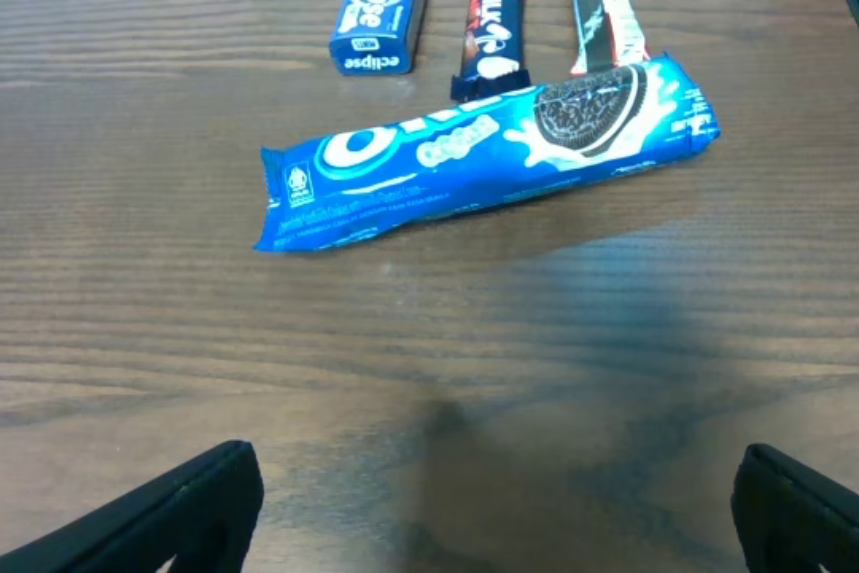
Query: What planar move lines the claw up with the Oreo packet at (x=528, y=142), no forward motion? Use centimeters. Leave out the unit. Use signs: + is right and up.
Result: 1.4, 3.6
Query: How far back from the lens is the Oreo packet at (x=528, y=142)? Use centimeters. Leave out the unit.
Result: 19.3
